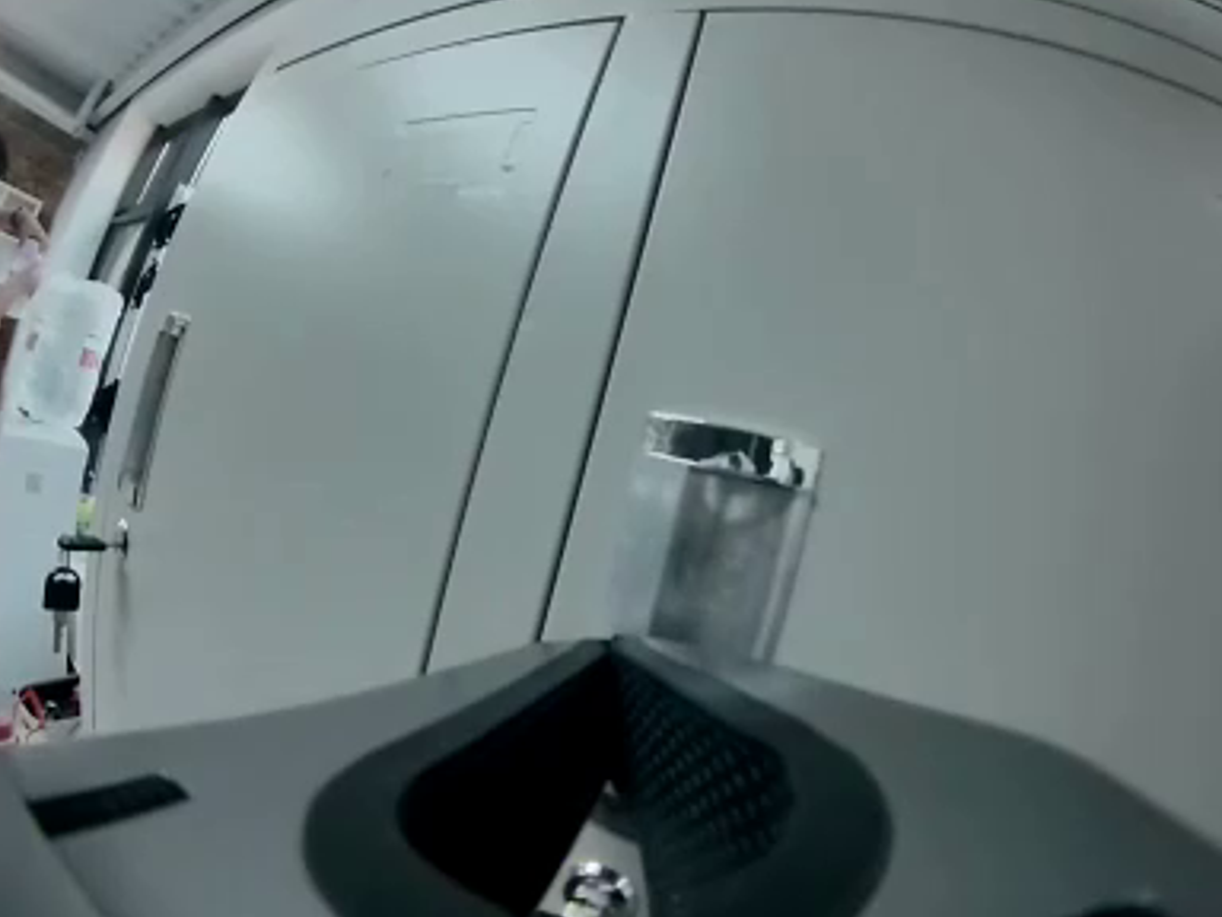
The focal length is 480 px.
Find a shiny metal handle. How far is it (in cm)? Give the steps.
Pixel: (714, 533)
Edge pixels: (632, 518), (796, 559)
Size in pixels = sqrt((796 - 632)**2 + (559 - 518)**2) = 169 px
Physical size ~ 3.9 cm
Distance = focal length * physical size / size in pixels = 480 * 3.9 / 169 = 11.1 cm
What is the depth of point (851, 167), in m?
0.114
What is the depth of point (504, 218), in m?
0.145
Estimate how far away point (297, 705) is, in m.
0.132
